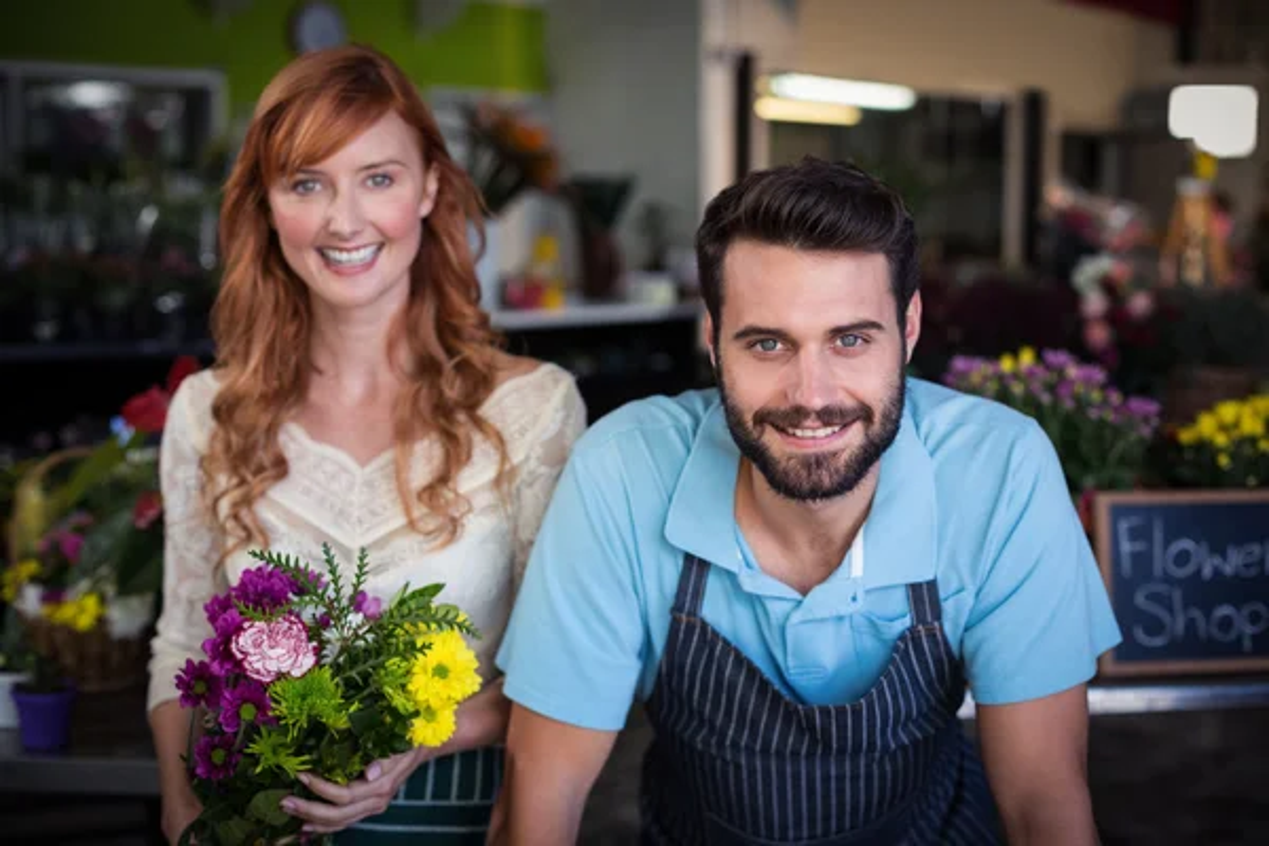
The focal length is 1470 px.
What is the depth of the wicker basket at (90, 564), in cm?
225.4
